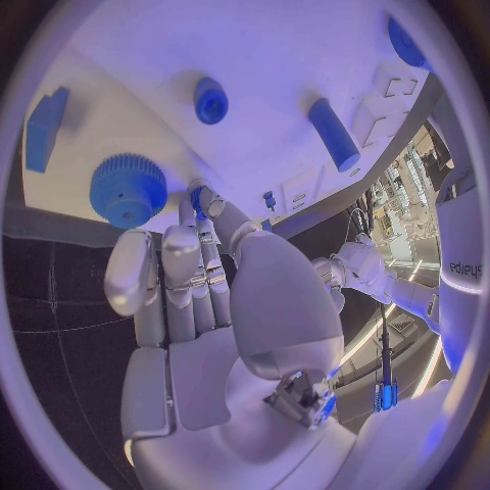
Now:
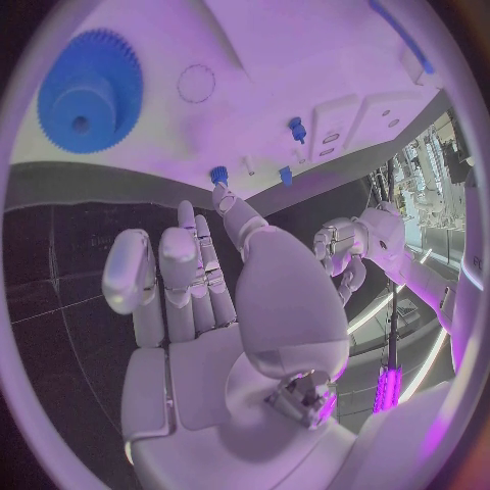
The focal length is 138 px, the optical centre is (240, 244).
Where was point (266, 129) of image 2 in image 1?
[246, 202]
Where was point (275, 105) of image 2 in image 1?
[251, 188]
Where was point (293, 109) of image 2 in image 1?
[265, 188]
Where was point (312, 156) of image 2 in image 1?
[287, 210]
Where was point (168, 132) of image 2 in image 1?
[177, 210]
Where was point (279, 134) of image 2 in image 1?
[256, 203]
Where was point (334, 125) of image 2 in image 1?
[299, 190]
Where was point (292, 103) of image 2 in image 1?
[263, 185]
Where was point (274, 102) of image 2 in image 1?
[250, 187]
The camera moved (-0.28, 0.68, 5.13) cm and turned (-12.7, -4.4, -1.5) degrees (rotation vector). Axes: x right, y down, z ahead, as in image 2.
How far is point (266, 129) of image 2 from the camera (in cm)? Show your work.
Same point in image 1: (246, 202)
Lens distortion: too large to triangulate
Depth by eye ≈ 11.9 cm
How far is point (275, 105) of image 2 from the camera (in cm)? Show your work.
Same point in image 1: (251, 188)
Lens distortion: too large to triangulate
Depth by eye ≈ 9.2 cm
